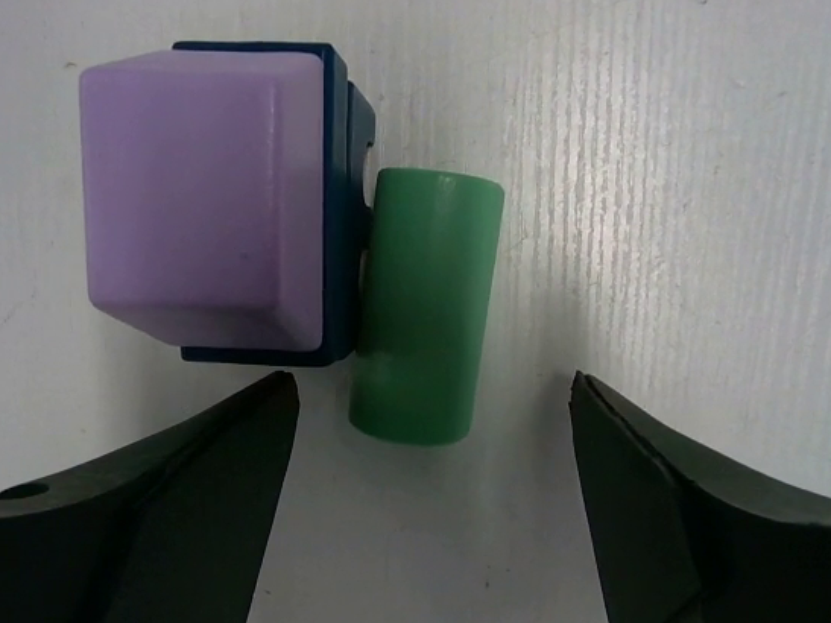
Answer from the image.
Swinging the camera right or left would put the purple block @ (202, 142) farther from the centre of view. Which is it? Answer: right
If the image is cropped to the columns between its right edge and the purple block @ (202, 142)'s center, is the mint green cylinder @ (429, 274)'s center inside the crop? Answer: yes
Would the purple block @ (202, 142) take up more of the picture if it were relocated to the mint green cylinder @ (429, 274)'s position? Answer: no
